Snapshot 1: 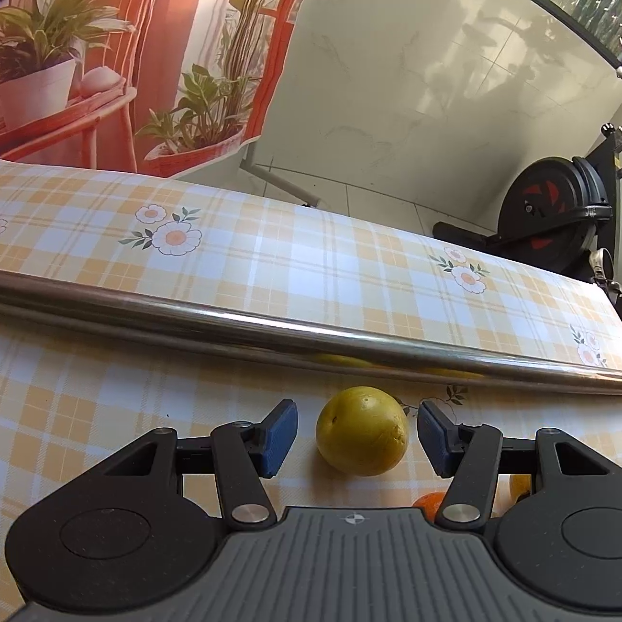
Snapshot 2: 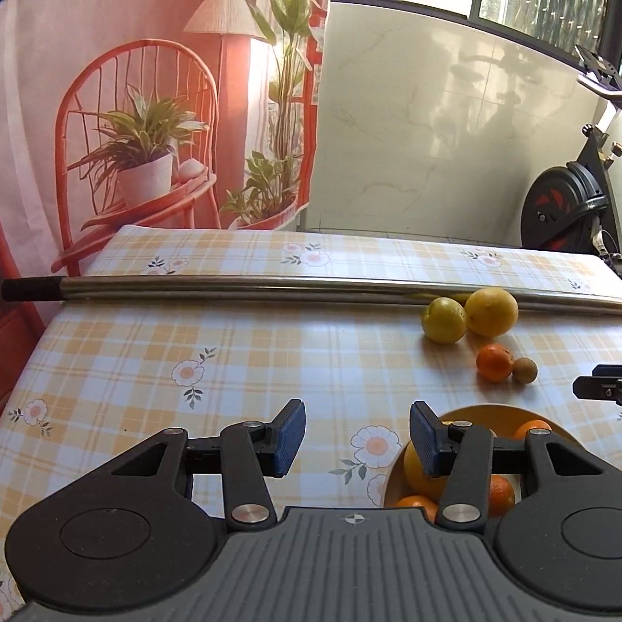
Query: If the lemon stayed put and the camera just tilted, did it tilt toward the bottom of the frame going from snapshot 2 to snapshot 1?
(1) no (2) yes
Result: 1
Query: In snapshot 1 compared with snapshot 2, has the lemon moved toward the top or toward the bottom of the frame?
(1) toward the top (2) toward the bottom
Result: 2
